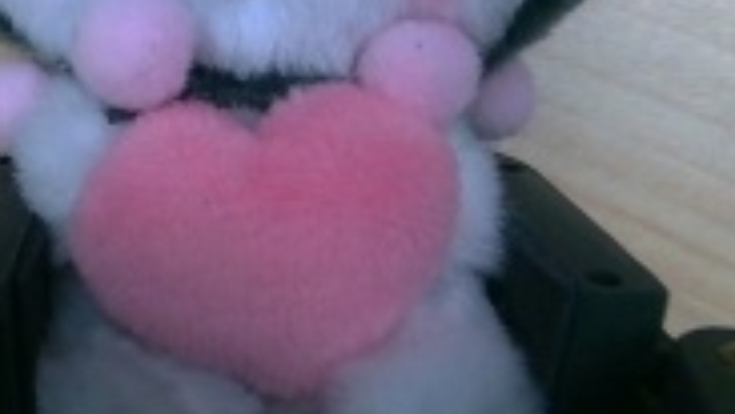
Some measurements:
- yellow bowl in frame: no
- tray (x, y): not in this picture
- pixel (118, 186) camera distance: 69 millimeters
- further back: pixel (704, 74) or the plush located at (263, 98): pixel (704, 74)
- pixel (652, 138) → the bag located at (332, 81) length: not in this picture
